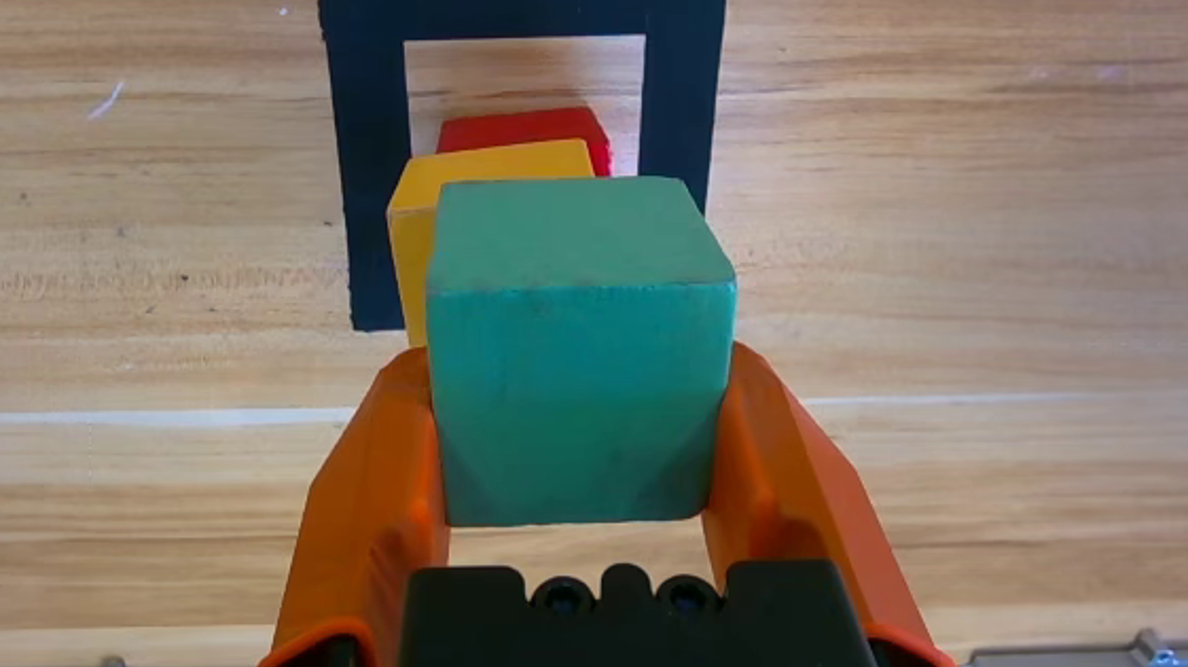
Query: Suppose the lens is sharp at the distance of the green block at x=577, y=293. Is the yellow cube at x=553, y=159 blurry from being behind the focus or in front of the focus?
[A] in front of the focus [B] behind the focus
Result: B
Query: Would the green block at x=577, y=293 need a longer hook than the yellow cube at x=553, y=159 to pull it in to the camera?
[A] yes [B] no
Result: B
